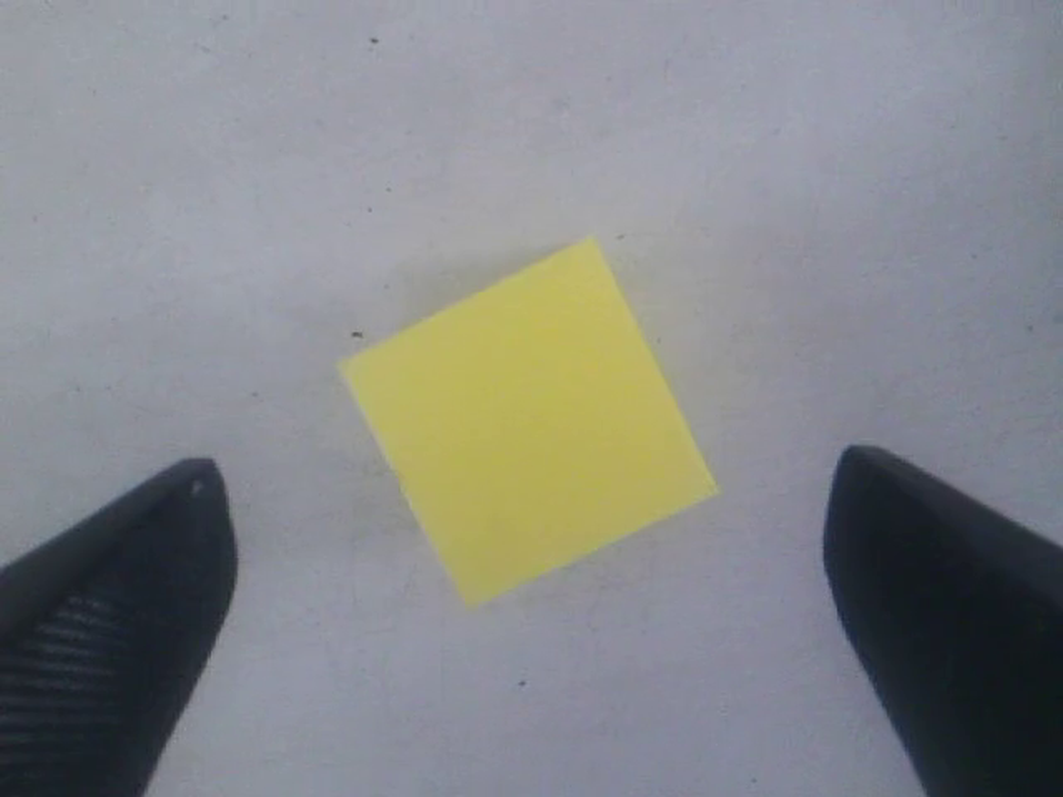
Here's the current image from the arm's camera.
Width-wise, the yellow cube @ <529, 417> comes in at 6.0 centimetres.
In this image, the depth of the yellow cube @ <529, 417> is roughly 16.7 centimetres.
